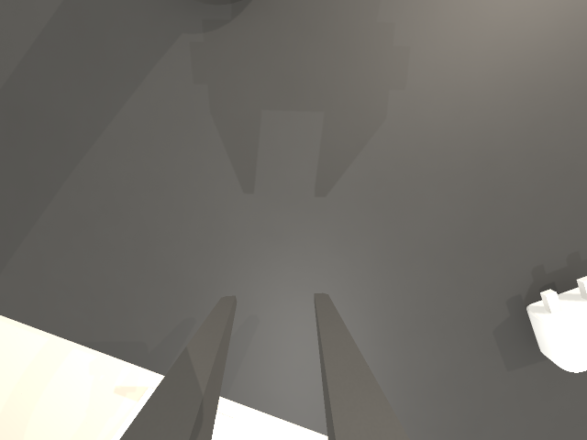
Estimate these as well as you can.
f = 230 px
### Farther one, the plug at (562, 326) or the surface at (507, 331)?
the surface at (507, 331)

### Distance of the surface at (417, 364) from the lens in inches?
about 7.2 in

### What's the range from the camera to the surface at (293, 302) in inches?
about 6.9 in

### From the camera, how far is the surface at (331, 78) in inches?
about 5.5 in

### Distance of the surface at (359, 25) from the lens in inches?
about 5.2 in

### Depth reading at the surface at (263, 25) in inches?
about 5.3 in

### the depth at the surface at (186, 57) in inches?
about 5.6 in

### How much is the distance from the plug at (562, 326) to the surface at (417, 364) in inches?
about 3.6 in

